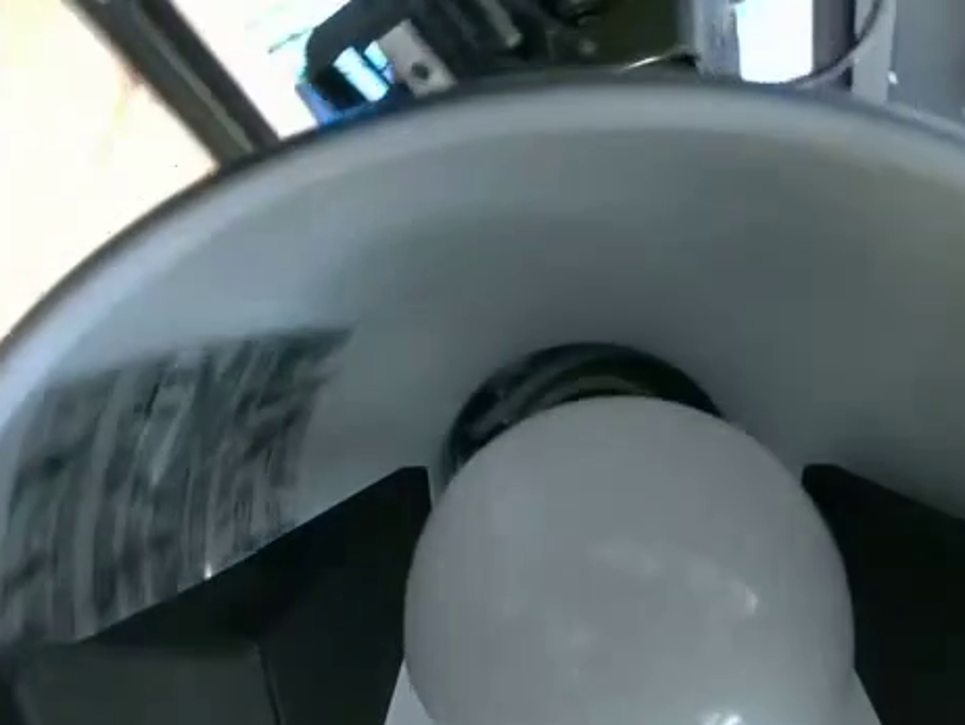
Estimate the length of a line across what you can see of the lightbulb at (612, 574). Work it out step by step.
Real span ≈ 5.2 cm
Edges: (412, 574), (842, 574)
Span in pixels = 842 − 412 = 430 px
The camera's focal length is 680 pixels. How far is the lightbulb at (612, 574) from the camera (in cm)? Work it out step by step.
Distance from the camera = focal length × real span ÷ span in pixels = 680 × 5.2 ÷ 430 = 8.2 cm
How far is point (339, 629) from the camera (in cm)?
7.2
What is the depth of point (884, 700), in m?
0.083
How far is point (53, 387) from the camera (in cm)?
6.5
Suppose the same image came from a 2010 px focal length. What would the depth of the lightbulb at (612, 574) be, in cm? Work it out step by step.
Distance from the camera = focal length × real span ÷ span in pixels = 2010 × 5.2 ÷ 430 = 24.3 cm
